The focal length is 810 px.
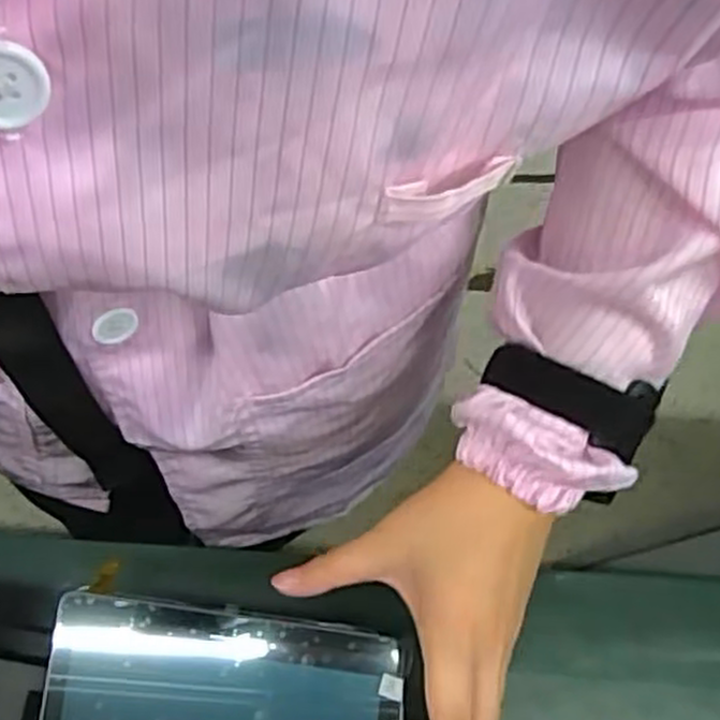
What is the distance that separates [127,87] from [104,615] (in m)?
0.27

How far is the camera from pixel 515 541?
1.226 feet

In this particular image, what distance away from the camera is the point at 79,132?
0.18 meters

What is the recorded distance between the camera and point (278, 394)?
1.247 feet

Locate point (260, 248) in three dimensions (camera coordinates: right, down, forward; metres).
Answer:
(-0.029, -0.028, 0.219)

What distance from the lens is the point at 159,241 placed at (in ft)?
0.68

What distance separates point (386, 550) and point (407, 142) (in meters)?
0.22

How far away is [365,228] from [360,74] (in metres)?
0.05

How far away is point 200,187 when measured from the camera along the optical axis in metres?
0.20

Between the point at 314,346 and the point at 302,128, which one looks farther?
the point at 314,346

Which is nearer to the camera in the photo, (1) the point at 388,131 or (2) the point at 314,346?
(1) the point at 388,131

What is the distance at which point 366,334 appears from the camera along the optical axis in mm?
386

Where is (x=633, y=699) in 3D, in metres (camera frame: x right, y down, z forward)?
(0.147, 0.193, 0.479)

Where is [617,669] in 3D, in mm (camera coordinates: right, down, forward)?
(138, 176, 480)

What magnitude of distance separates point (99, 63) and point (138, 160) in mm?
25

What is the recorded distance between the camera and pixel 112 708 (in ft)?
1.15

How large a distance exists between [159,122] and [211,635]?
265mm

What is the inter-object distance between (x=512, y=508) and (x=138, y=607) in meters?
0.18

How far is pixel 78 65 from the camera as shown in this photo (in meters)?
0.17

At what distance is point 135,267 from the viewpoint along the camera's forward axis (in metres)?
0.21
